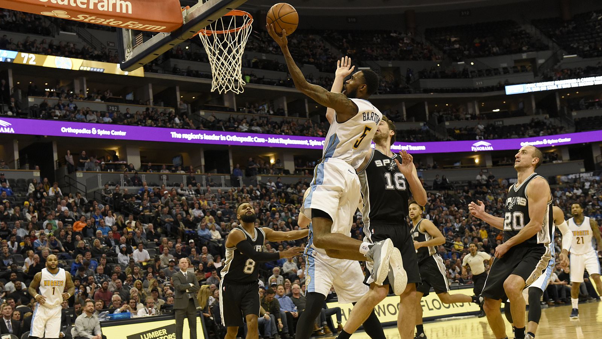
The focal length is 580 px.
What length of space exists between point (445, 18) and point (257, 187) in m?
25.8

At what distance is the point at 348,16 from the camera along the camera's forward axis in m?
42.8

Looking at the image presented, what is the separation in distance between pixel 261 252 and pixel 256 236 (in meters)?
0.54

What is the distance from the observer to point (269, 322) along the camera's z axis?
39.3 feet

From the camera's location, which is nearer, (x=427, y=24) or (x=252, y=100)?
(x=252, y=100)

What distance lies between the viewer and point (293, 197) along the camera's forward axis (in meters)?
26.4

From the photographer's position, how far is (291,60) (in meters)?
4.84

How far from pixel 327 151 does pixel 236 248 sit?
9.25ft

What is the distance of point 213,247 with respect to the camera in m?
18.4

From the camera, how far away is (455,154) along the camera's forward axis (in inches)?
1604

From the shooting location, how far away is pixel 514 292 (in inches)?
223

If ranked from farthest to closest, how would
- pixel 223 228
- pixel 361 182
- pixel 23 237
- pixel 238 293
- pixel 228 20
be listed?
pixel 223 228
pixel 23 237
pixel 228 20
pixel 238 293
pixel 361 182

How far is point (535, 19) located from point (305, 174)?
24.3 m

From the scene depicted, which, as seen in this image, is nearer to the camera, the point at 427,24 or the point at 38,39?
the point at 38,39

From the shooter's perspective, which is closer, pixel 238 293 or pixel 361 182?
pixel 361 182

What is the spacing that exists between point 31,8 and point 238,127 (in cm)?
2378

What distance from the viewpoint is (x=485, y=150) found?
38344mm

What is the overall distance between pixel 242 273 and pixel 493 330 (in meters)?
3.15

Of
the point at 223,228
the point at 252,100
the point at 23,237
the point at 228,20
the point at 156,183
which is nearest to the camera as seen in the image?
the point at 228,20

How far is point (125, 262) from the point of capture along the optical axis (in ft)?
53.2

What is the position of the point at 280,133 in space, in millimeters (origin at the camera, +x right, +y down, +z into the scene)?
(-1132, -1994, 32031)

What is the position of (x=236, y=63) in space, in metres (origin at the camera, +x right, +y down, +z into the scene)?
(-1.42, -2.33, 12.72)

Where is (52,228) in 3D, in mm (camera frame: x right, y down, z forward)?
(-7230, 1732, 16906)
